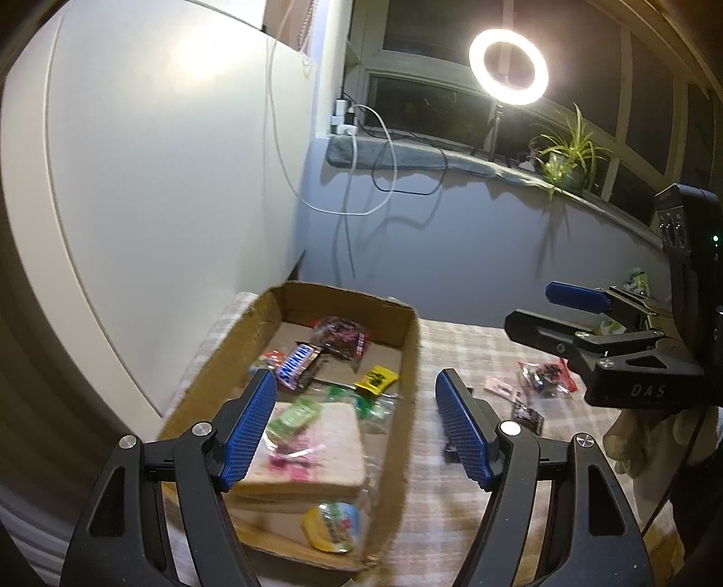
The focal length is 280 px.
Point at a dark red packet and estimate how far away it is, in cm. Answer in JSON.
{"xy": [338, 335], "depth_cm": 29.3}
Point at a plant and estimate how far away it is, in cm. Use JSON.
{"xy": [567, 158], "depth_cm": 52.8}
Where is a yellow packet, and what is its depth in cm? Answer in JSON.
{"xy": [377, 379], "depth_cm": 27.3}
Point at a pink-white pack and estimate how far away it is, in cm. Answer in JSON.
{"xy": [311, 452], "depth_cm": 18.3}
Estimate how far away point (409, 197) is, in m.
0.673
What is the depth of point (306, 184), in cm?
65.5
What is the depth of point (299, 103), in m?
0.468
